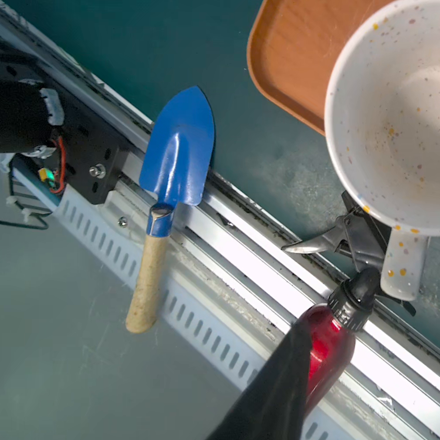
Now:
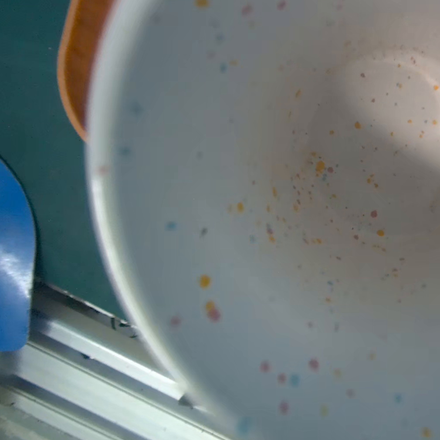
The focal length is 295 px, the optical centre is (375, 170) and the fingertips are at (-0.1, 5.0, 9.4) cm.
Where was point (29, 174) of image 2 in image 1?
[216, 107]
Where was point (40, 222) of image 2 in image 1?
[217, 136]
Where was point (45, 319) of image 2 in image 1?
[208, 193]
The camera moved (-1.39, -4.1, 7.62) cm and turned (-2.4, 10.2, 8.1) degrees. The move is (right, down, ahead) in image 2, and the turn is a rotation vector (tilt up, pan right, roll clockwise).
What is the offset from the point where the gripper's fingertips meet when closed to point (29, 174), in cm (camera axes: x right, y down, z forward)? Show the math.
Match in image 1: (216, 107)
Lens distortion: small
With the camera's turn undone = (216, 107) rotated by (2.4, -10.2, -8.1) degrees = (129, 115)
Shift in x = 129 - 29 = 100 px
Pixels from centre = 129 - 375 = -246 px
Depth = (focal length * move right - pixels from centre * move ahead) / shift = (295 * (-1.39) - (-246) * 7.62) / 100 = (-410.05 - (-1874.52)) / 100 = 1464.47 / 100 = 14.6 cm
Right of the camera = (x - centre x) * depth / focal length = (29 - 375) * 14.6 / 295 = -17.1 cm
Down from the camera = (y - centre y) * depth / focal length = (174 - 170) * 14.6 / 295 = 0.2 cm
Offset = (right, down, depth) - fingertips = (-17.1, 0.2, 14.6) - (-0.1, 5.0, 9.4) = (-17.0, -4.8, 5.2) cm
Between the fingers? no
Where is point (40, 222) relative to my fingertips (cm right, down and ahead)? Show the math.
Match in image 1: (217, 136)
Lens distortion: small
With the camera's turn undone = (217, 136) rotated by (2.4, -10.2, -8.1) degrees = (136, 148)
Shift in x = 136 - 40 = 96 px
Pixels from centre = 136 - 375 = -239 px
Depth = (focal length * move right - pixels from centre * move ahead) / shift = (295 * (-1.39) - (-239) * 7.62) / 96 = (-410.05 - (-1821.18)) / 96 = 1411.13 / 96 = 14.7 cm
Right of the camera = (x - centre x) * depth / focal length = (40 - 375) * 14.7 / 295 = -16.7 cm
Down from the camera = (y - centre y) * depth / focal length = (222 - 170) * 14.7 / 295 = 2.6 cm
Offset = (right, down, depth) - fingertips = (-16.7, 2.6, 14.7) - (-0.1, 5.0, 9.4) = (-16.6, -2.4, 5.3) cm
Between the fingers? no
